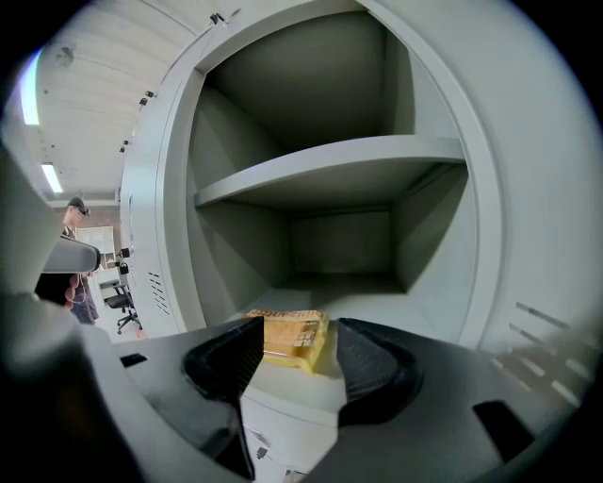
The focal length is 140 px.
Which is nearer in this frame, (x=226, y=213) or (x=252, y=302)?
(x=226, y=213)

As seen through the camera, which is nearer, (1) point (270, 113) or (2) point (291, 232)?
(1) point (270, 113)

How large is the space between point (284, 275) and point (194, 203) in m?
0.305

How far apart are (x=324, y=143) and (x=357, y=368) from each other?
0.543m

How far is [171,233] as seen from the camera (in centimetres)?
12.3

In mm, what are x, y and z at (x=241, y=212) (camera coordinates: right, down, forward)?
(-116, -60, 260)

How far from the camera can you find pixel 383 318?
0.185 metres

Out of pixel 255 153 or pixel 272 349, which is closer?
pixel 272 349

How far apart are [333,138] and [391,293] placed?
0.469 meters

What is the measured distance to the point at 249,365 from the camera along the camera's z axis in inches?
2.74

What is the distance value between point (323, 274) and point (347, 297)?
17.1 cm

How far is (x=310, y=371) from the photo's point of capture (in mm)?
114

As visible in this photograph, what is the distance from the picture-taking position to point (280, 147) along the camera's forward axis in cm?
41.1

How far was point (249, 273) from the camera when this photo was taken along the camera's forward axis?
27.4 cm

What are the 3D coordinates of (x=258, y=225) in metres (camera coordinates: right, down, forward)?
(-0.097, -0.040, 0.312)

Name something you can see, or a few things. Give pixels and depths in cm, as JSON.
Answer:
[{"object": "open bottom locker", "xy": [319, 160], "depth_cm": 10.6}, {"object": "flat yellow packet", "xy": [287, 337], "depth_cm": 14.1}]

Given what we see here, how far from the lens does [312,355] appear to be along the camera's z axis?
120mm

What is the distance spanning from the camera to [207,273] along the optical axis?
0.612ft
